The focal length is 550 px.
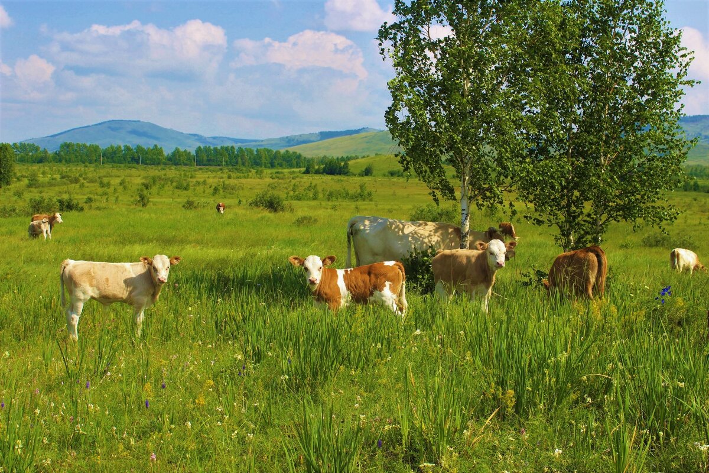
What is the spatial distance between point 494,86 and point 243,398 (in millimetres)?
8780

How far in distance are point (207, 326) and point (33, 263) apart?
1124 centimetres

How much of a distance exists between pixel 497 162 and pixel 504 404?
722 cm

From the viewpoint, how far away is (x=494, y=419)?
4840 millimetres

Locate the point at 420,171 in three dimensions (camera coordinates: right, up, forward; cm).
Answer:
(146, 143, 1197)

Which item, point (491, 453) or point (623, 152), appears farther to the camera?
point (623, 152)

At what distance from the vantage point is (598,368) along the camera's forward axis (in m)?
5.55

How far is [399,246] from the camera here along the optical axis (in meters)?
12.7

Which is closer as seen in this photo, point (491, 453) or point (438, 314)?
point (491, 453)

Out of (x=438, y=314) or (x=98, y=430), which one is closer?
(x=98, y=430)

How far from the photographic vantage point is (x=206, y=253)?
18.6 m

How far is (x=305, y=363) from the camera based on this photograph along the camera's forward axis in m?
5.84

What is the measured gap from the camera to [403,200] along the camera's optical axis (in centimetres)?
5831

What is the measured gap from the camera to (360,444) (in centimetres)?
418

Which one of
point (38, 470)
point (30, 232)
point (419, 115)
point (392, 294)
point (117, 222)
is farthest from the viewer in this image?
point (117, 222)

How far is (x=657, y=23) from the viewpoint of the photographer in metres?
11.3

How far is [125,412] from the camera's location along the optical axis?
16.4 feet

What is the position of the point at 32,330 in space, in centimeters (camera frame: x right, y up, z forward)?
(-497, -145, 841)

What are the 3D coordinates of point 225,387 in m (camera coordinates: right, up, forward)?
(-1.33, -1.56, 5.63)

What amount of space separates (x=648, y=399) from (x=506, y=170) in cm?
721

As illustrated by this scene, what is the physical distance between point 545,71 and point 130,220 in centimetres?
2244

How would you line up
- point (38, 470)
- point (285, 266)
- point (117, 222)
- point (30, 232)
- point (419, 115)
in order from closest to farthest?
point (38, 470)
point (419, 115)
point (285, 266)
point (30, 232)
point (117, 222)

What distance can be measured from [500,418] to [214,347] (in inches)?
151
